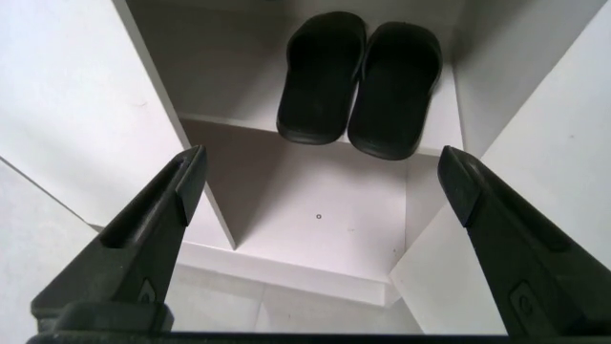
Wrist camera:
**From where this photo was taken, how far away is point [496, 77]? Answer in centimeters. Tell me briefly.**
From the lens, point [496, 77] is about 25.6 centimeters away.

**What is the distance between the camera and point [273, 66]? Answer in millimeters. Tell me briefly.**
Along the camera's viewing axis, point [273, 66] is 406 millimeters out.

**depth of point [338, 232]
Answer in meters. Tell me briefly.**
In camera coordinates, point [338, 232] has a depth of 0.517 meters.

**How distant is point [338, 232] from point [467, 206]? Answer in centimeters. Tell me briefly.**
Point [467, 206] and point [338, 232] are 41.9 centimeters apart.

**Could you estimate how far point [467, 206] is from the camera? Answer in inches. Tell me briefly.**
In this image, the depth of point [467, 206] is roughly 4.2 inches.

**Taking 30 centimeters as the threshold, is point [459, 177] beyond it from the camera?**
No

